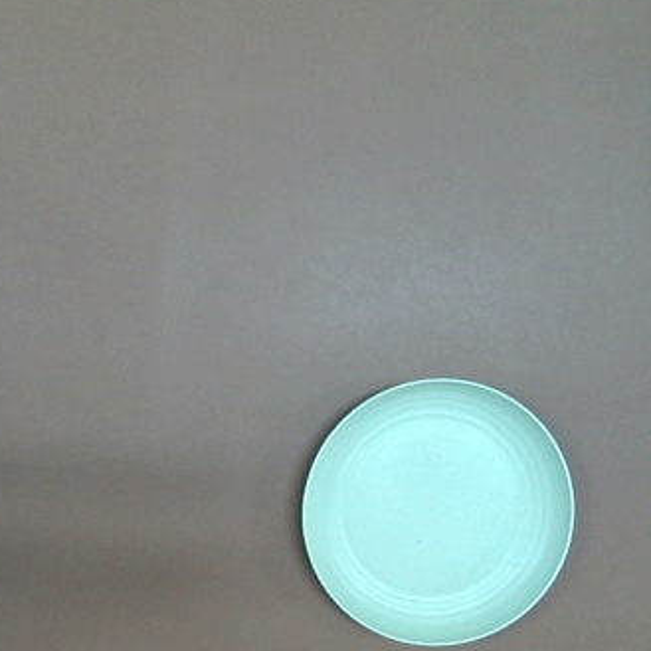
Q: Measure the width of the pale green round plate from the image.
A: 8.8 inches
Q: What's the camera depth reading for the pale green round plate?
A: 25.4 inches
